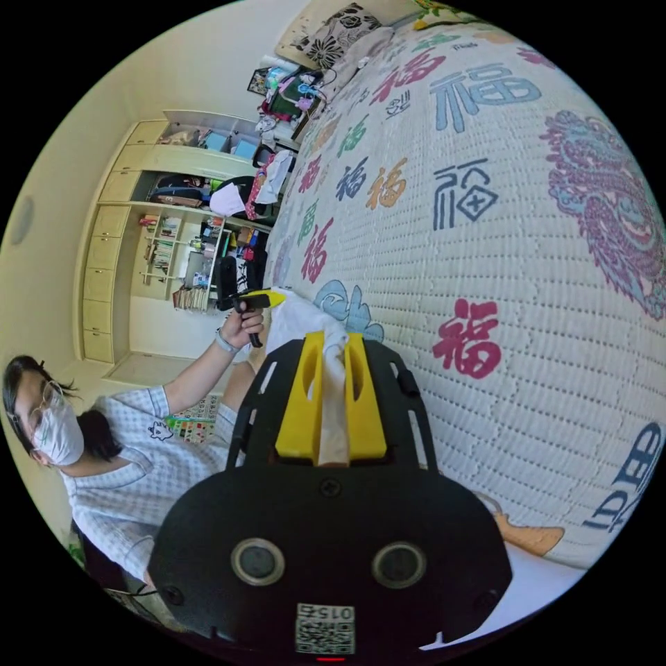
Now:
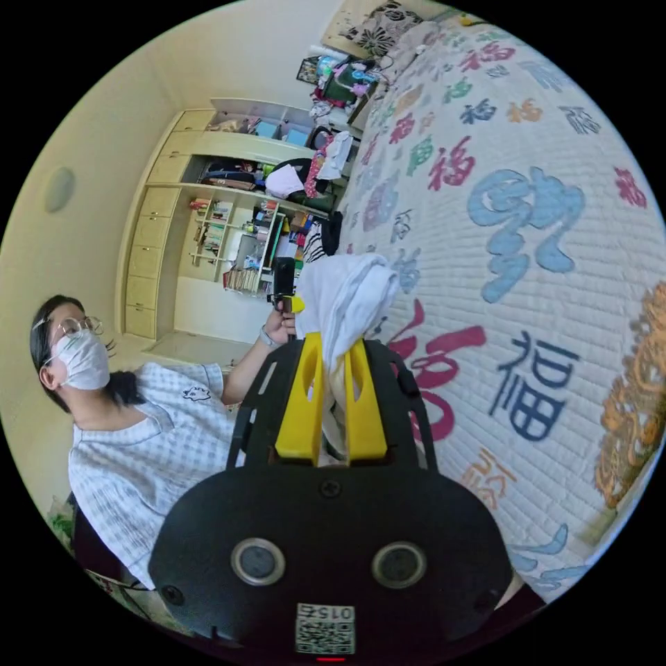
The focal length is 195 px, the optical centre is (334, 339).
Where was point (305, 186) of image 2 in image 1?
[246, 207]
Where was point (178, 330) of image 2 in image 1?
[134, 351]
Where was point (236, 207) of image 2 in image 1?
[185, 222]
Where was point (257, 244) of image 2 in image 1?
[204, 261]
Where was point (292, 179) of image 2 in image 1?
[234, 199]
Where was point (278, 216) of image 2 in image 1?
[224, 232]
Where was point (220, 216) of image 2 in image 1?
[169, 232]
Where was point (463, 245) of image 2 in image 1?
hidden
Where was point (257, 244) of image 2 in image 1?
[205, 261]
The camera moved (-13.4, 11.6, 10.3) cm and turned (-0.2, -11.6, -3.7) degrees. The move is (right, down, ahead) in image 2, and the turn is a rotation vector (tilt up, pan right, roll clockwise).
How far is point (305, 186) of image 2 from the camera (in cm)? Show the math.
Same point in image 1: (246, 207)
Lens distortion: too large to triangulate
Depth by eye ~ 120.8 cm
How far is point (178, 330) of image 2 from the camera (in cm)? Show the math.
Same point in image 1: (134, 351)
Lens distortion: too large to triangulate
Depth by eye ~ 233.2 cm
